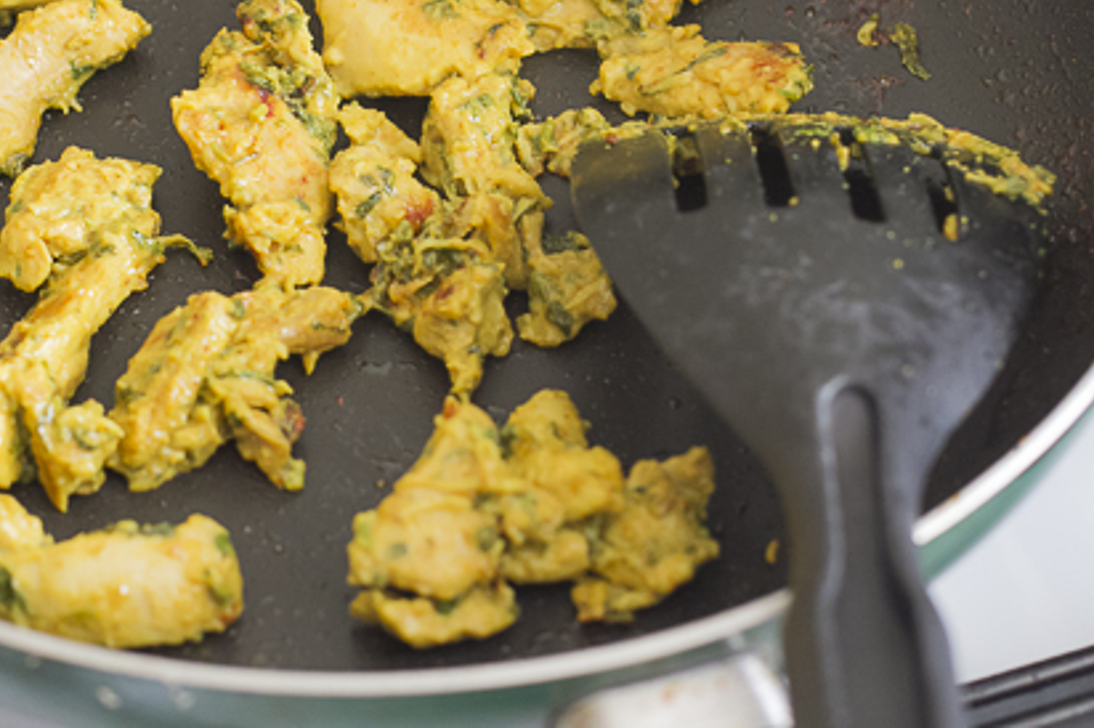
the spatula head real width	3 inches
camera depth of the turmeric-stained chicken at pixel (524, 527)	12 inches
